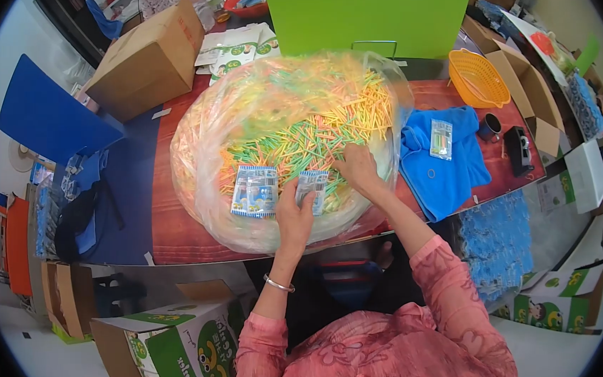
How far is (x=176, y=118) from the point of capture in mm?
626

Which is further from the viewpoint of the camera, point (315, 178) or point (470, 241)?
point (470, 241)

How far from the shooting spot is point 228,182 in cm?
47.5

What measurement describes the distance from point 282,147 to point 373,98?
26.1 centimetres

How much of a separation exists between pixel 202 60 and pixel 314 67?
43.2 centimetres

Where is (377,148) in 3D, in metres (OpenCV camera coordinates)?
(0.176, -0.091, 0.485)

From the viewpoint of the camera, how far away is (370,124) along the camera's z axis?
504mm

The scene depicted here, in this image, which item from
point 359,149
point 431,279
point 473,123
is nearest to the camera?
point 431,279

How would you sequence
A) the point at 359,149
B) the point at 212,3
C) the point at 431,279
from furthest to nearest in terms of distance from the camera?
1. the point at 212,3
2. the point at 359,149
3. the point at 431,279

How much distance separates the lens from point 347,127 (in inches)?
20.04

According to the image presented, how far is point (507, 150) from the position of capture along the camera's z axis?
0.45 meters

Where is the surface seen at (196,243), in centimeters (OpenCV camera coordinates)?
(-27.0, 14.3, 51.1)

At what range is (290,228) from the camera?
377 millimetres

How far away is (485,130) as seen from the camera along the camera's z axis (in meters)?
0.48

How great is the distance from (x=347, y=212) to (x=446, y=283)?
235mm

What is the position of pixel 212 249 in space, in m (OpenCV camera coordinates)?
(-0.223, 0.156, 0.508)

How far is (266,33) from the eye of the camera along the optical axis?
24.46 inches

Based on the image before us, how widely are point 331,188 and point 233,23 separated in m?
0.84

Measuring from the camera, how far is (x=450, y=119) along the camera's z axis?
48.5 cm

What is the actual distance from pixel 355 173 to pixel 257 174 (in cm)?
20.0

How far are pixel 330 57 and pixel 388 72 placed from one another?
173 mm

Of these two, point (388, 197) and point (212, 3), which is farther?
point (212, 3)

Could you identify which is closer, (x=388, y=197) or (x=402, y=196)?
(x=388, y=197)
